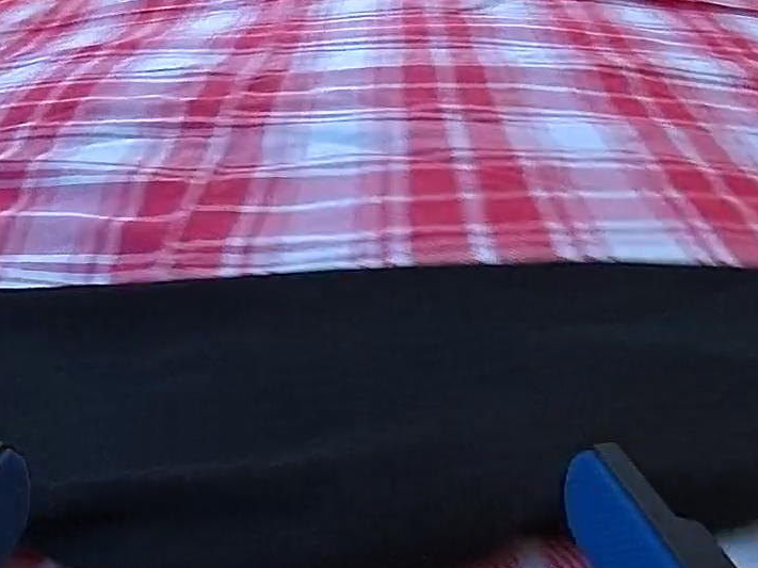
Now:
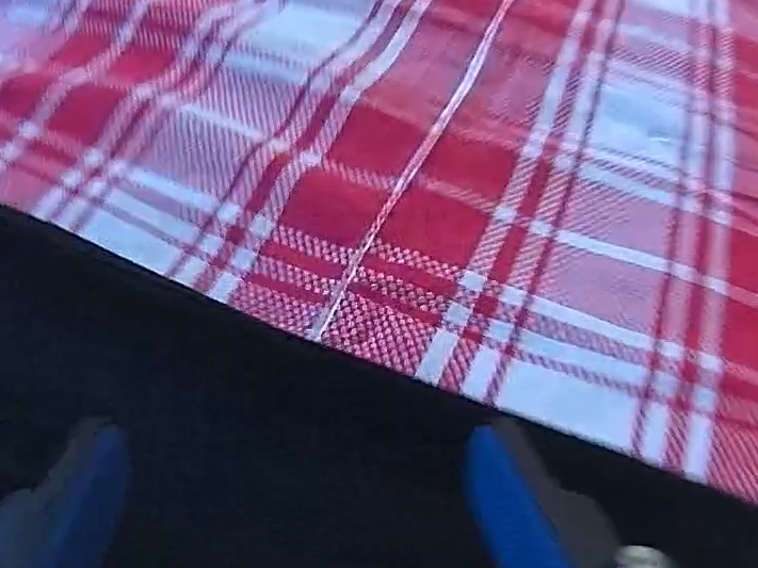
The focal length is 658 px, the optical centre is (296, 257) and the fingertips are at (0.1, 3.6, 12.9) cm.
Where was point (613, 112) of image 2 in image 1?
[319, 138]
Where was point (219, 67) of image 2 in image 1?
[55, 188]
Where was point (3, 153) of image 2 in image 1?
out of view
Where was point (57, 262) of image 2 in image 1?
out of view
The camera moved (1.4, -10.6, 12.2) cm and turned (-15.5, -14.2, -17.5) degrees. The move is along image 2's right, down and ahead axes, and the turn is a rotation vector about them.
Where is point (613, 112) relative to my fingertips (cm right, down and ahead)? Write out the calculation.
Match in image 1: (319, 138)
Lens distortion: too large to triangulate
Depth by eye ≈ 27.9 cm
Right of the camera ≈ 14.9 cm
Down from the camera ≈ -6.8 cm
From the fingertips = (right, down, depth) - fingertips = (14.9, -6.8, 27.9) - (0.1, 3.6, 12.9) = (14.8, -10.4, 15.0) cm
Would the fingertips close on that exact spot? no
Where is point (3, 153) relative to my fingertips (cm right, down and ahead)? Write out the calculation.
Match in image 1: out of view, so can't triangulate
Depth by eye ≈ 27.7 cm
Right of the camera ≈ -13.4 cm
Down from the camera ≈ -4.7 cm
From the fingertips = (right, down, depth) - fingertips = (-13.4, -4.7, 27.7) - (0.1, 3.6, 12.9) = (-13.5, -8.3, 14.8) cm
Would the fingertips close on that exact spot? no
